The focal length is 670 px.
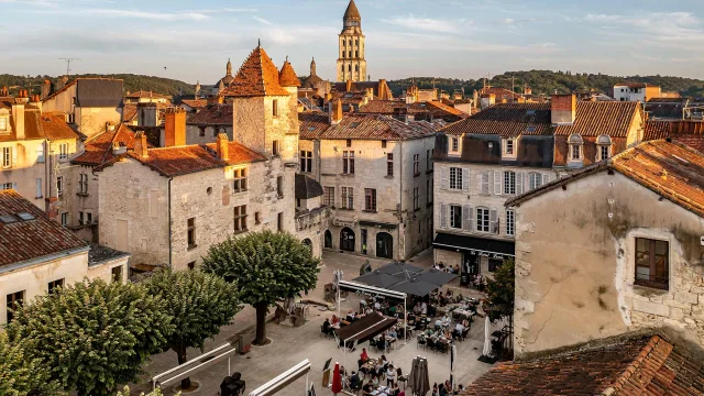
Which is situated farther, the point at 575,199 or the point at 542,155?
the point at 542,155

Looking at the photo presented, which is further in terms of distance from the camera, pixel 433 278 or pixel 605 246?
pixel 433 278

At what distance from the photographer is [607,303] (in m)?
15.1

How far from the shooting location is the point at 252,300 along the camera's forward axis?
29344mm

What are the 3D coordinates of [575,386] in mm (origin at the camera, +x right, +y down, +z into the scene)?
(4404, 3712, 13133)

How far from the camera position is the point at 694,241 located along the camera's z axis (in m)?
14.0

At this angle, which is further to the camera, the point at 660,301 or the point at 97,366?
the point at 97,366

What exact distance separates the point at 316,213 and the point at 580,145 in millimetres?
17915

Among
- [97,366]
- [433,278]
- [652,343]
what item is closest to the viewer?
[652,343]

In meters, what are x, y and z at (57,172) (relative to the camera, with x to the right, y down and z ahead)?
(-19.05, -1.67, 43.22)

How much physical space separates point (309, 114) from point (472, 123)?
16.2m

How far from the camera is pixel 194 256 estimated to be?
3566 centimetres

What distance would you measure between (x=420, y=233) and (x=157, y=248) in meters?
21.8

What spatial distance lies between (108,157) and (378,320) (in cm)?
2398

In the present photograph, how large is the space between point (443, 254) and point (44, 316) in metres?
28.0

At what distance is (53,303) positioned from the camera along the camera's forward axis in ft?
68.3

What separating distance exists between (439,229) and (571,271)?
28.9m

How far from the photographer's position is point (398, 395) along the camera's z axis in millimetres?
24688

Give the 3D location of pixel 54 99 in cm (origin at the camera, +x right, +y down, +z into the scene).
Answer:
(-2413, -798, 5412)

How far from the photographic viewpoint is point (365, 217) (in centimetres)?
4862

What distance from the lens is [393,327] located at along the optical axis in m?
31.6

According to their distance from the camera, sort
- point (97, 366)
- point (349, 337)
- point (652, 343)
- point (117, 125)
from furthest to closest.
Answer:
point (117, 125) > point (349, 337) > point (97, 366) > point (652, 343)

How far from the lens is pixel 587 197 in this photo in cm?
1517
